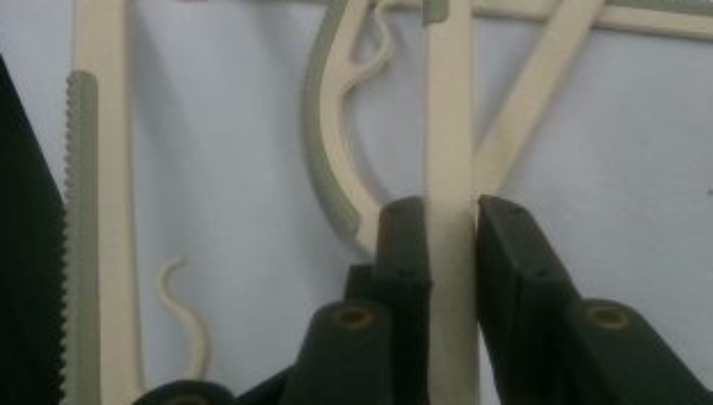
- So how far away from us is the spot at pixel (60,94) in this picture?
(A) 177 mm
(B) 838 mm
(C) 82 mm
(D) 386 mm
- (A)
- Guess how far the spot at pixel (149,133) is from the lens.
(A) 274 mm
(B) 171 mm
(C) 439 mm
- (B)
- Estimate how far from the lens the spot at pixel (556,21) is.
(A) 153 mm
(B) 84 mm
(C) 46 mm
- (A)
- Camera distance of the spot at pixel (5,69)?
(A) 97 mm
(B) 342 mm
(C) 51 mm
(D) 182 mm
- (D)
